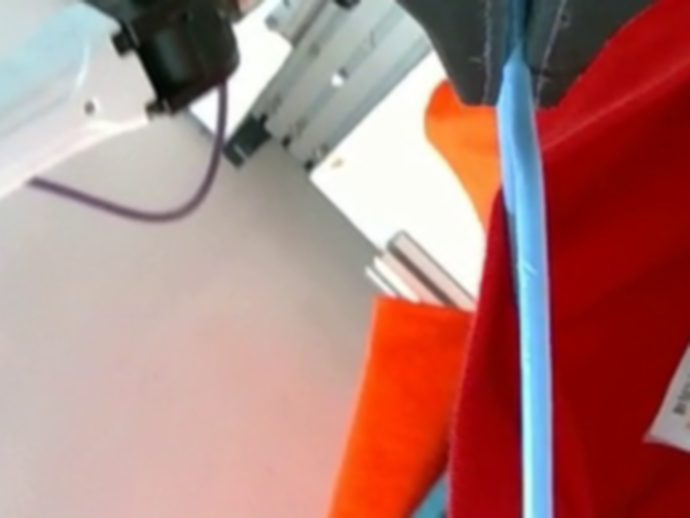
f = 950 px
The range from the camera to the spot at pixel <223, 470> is 0.79 m.
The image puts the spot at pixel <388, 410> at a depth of 0.47 m.
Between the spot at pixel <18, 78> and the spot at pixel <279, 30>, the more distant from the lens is the spot at pixel <279, 30>.
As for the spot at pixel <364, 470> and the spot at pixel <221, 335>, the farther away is the spot at pixel <221, 335>.
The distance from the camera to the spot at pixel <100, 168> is 0.86 m.
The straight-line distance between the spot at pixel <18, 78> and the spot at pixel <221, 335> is 0.36 m.
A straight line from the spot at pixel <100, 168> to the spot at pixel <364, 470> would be 0.49 m long.
